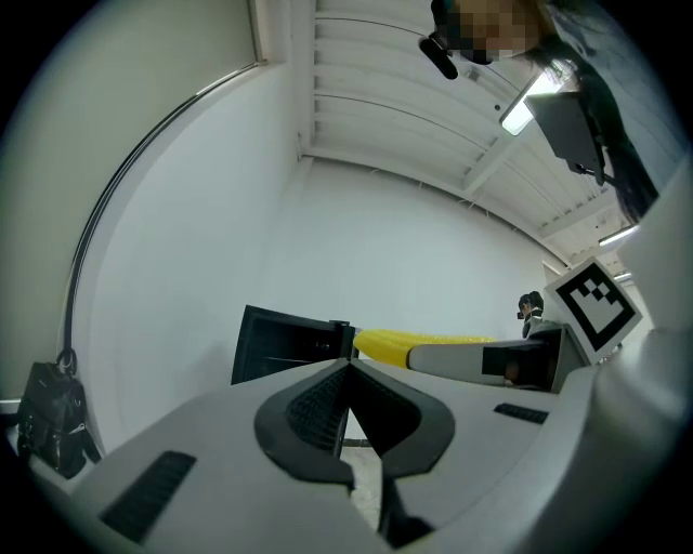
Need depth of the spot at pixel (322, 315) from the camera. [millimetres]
1232 millimetres.

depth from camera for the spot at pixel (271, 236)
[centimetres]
129.2 centimetres.

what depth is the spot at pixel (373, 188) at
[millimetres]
1589 millimetres.

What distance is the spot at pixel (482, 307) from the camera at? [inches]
57.4 inches.

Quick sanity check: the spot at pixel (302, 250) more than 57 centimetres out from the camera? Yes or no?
Yes.

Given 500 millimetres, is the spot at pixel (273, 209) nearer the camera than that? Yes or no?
No.

